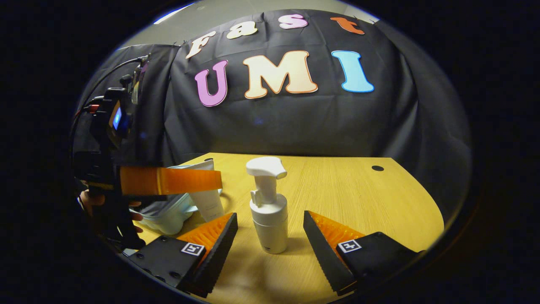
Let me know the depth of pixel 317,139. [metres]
0.645 m

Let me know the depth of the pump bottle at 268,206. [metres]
0.138 m

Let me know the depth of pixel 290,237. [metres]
0.214 m

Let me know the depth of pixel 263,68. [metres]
0.595 m

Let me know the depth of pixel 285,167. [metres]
0.570 m

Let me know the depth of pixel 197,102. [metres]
0.783 m

